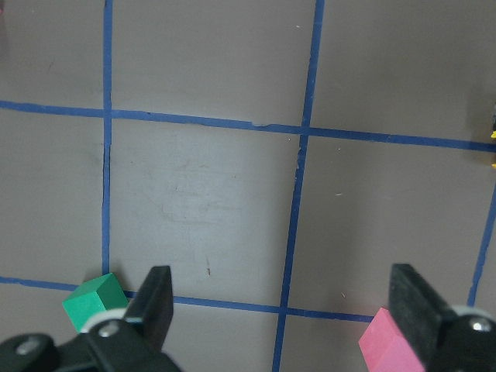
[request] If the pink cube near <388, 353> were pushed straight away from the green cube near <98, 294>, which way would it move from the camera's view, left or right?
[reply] right
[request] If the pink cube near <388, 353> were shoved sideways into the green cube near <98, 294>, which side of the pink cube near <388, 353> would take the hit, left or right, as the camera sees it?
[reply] left
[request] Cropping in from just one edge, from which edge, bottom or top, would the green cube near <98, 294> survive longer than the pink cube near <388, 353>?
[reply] bottom
